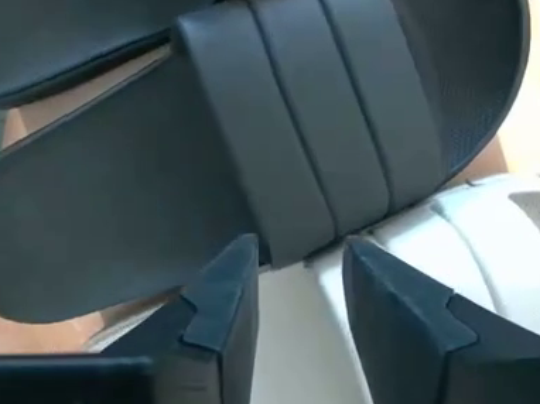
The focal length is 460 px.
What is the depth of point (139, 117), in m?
0.184
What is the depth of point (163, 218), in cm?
19.4
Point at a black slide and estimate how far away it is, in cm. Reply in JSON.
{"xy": [324, 99], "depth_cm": 16.9}
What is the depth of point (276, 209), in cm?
17.2
